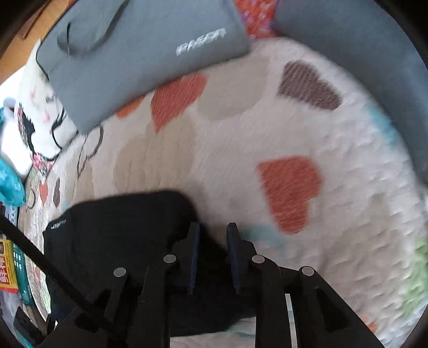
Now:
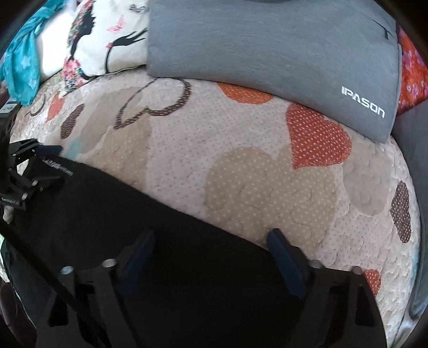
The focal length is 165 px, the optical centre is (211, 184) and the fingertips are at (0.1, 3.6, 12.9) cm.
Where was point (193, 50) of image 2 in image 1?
[92, 104]
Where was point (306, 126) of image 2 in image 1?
[165, 97]
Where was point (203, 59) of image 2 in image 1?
[99, 106]
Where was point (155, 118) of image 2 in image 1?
[92, 159]
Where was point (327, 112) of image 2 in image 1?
[183, 72]
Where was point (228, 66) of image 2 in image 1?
[111, 100]
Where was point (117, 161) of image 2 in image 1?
[82, 194]
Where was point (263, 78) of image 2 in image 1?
[132, 89]
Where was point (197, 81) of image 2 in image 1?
[106, 119]
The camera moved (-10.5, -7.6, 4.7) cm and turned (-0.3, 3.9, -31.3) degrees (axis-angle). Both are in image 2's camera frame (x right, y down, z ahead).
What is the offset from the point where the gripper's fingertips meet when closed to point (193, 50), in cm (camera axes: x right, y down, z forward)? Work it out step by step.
Match in image 1: (92, 104)
Lens distortion: too large to triangulate
Estimated depth ≈ 16.2 cm
Right of the camera ≈ -2.4 cm
Down from the camera ≈ -17.5 cm
Offset = (right, down, depth) - fingertips = (-2.4, -17.5, 16.2) - (0.1, 3.6, 12.9) = (-2.5, -21.1, 3.3) cm
Would the fingertips close on that exact spot? no
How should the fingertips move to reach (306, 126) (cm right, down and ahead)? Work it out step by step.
Match in image 1: (165, 97)
Lens distortion: too large to triangulate
Estimated depth ≈ 14.5 cm
Right of the camera ≈ 10.0 cm
Down from the camera ≈ -6.1 cm
Offset = (right, down, depth) - fingertips = (10.0, -6.1, 14.5) - (0.1, 3.6, 12.9) = (9.9, -9.7, 1.6) cm
Would the fingertips close on that exact spot? no
